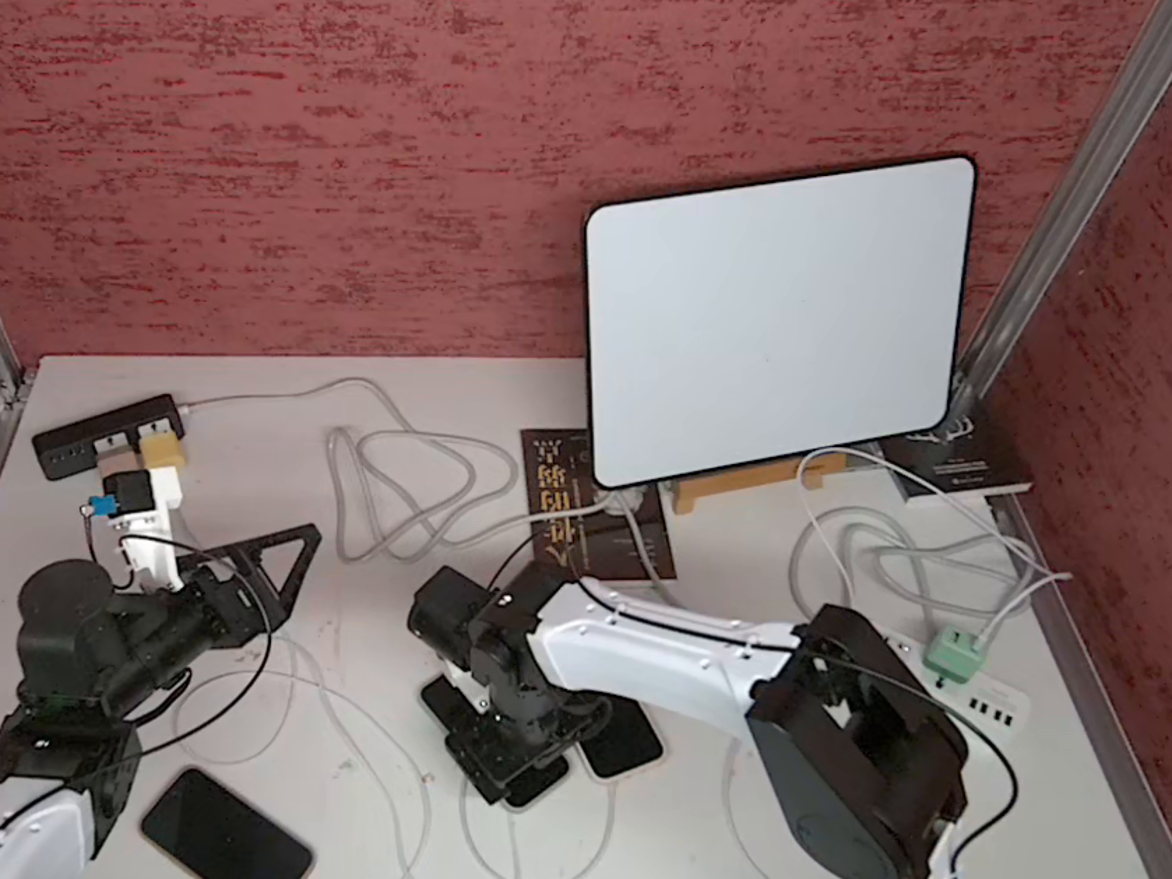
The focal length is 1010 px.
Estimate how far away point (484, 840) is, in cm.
88.3
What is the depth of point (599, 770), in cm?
90.0
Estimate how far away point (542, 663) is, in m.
0.68
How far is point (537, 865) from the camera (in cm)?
86.6
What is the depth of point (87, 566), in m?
0.65
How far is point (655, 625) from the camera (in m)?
0.62
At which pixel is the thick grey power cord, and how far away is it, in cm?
(344, 527), 109.4 cm
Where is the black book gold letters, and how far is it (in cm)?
(620, 538), 106.9 cm
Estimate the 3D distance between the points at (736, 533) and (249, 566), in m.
0.59
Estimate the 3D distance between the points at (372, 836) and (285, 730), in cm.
13.1
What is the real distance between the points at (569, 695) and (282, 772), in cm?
27.3
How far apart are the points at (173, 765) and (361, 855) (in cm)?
19.1
